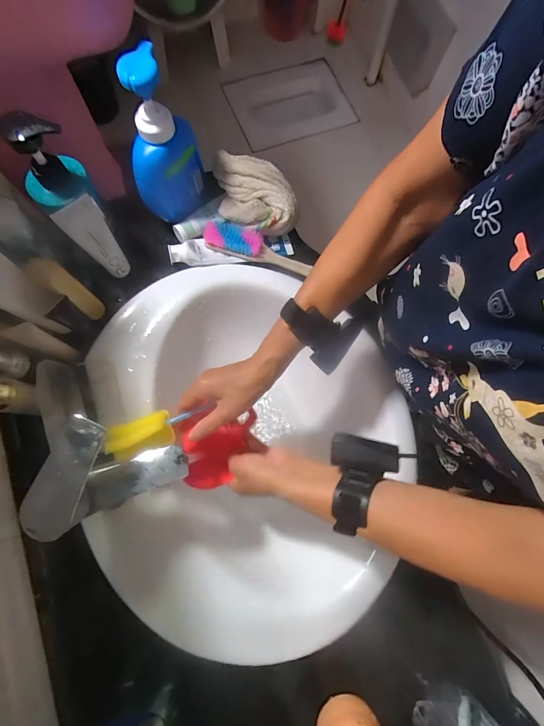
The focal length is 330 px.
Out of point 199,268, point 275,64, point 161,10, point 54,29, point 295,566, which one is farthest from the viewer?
point 275,64

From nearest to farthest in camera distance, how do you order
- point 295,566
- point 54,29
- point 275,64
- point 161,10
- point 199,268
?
point 54,29, point 295,566, point 199,268, point 161,10, point 275,64

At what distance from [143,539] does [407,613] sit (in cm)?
47.0

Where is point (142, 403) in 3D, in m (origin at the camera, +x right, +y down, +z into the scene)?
(-0.189, 0.058, 0.489)

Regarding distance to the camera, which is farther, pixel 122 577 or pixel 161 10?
pixel 161 10

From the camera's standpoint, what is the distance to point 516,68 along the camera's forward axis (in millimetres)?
187

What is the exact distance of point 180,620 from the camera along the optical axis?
1.343 feet

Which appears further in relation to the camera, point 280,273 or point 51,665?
point 280,273

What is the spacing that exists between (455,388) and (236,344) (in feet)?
1.290

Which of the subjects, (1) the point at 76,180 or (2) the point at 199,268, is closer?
(1) the point at 76,180

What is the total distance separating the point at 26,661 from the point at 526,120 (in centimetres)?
60.7

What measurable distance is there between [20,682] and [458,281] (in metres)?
0.541

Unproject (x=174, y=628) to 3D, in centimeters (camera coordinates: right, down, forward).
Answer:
(-11.9, 32.1, 40.6)

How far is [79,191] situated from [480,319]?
18.45 inches

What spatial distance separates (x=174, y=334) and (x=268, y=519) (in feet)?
1.149

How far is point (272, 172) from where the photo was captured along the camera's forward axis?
20.04 inches

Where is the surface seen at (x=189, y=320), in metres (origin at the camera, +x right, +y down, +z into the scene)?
(-0.136, -0.070, 0.551)

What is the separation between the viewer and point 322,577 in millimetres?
452

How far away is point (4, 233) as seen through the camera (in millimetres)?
391

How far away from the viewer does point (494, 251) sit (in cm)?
21.3

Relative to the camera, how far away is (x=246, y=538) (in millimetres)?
511

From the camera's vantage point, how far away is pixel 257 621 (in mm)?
412

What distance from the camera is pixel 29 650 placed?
0.347 metres
